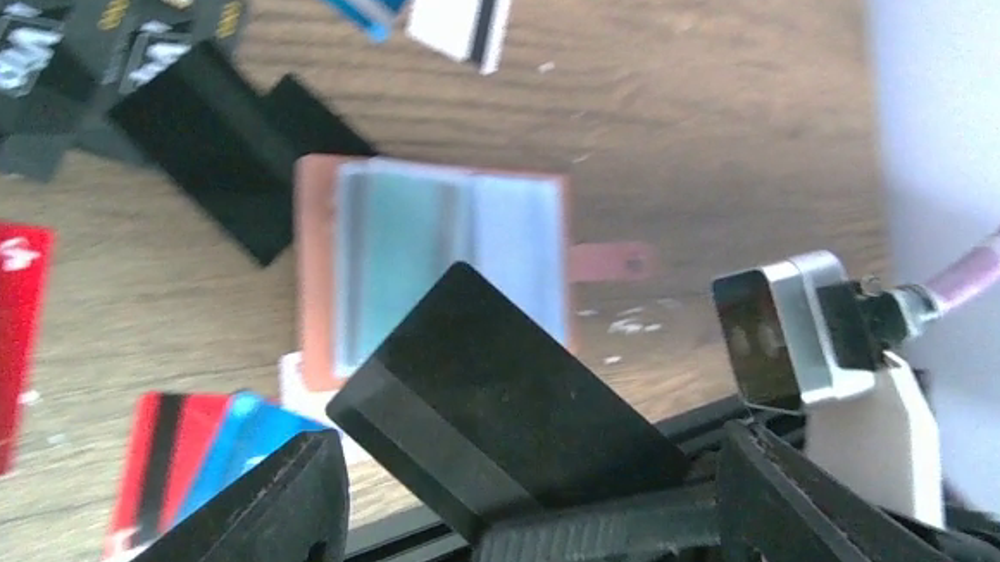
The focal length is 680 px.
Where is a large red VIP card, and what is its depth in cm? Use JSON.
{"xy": [11, 254], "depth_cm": 23.3}
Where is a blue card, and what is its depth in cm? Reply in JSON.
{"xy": [256, 426], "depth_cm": 28.0}
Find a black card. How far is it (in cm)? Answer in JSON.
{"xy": [49, 12], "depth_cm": 24.3}
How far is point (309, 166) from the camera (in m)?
0.299
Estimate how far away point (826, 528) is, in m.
0.063
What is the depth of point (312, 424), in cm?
29.6
